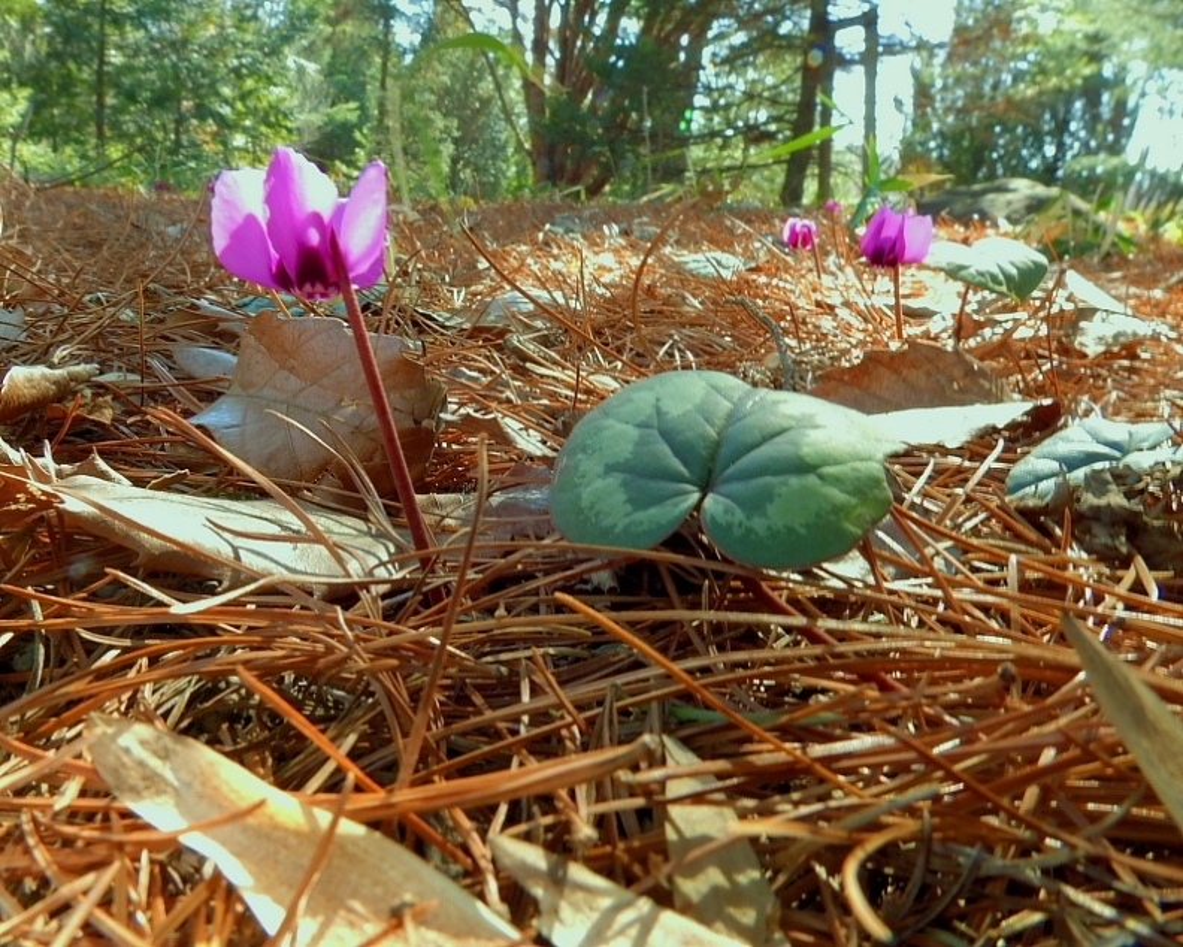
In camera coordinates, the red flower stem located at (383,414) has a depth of 169 mm.
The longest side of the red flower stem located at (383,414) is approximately 49 mm.
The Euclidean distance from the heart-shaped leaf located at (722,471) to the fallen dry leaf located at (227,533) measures 71 mm.
